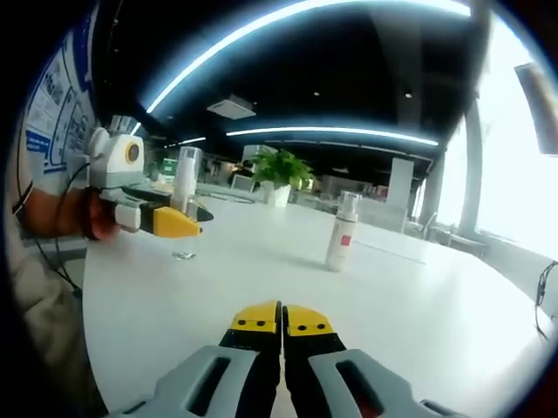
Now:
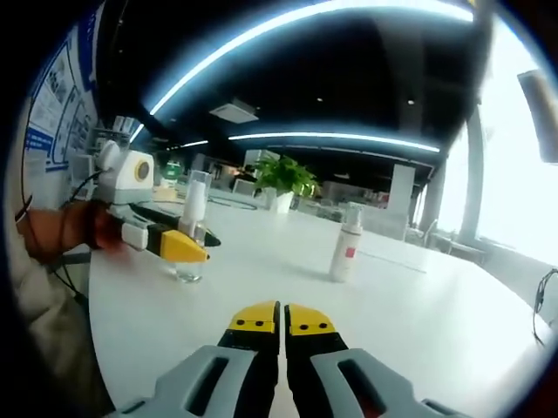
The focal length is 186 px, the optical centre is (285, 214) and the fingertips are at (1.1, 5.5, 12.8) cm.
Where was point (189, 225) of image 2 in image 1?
[181, 201]
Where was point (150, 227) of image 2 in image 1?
[142, 206]
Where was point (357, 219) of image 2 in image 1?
[351, 206]
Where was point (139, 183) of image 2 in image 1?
[130, 165]
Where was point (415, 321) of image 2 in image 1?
[414, 314]
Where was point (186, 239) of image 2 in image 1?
[178, 214]
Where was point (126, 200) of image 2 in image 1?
[118, 183]
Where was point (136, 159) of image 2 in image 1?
[126, 142]
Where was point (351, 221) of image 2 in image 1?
[346, 209]
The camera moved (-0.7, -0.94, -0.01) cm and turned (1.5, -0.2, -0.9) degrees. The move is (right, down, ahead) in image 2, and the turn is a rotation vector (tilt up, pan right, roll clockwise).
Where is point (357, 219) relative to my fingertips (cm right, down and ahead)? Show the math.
Same point in image 1: (351, 206)
Lens distortion: small
Corrected for the turn = (351, 206) rotated by (-1.5, 0.2, 0.9) degrees = (352, 212)
Parallax in y = 212 - 219 = -7 px, too small to triangulate
Depth by eye ≈ 26.7 cm
Right of the camera ≈ 10.8 cm
Down from the camera ≈ 0.8 cm
Offset = (right, down, depth) - fingertips = (10.8, 0.8, 26.7) - (1.1, 5.5, 12.8) = (9.7, -4.7, 13.9) cm
Between the fingers? no
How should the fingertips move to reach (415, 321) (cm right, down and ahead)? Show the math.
Same point in image 1: (414, 314)
Lens distortion: too large to triangulate
Depth by eye ≈ 16.5 cm
Right of the camera ≈ 16.7 cm
Down from the camera ≈ 13.8 cm
Offset = (right, down, depth) - fingertips = (16.7, 13.8, 16.5) - (1.1, 5.5, 12.8) = (15.6, 8.3, 3.7) cm
Between the fingers? no
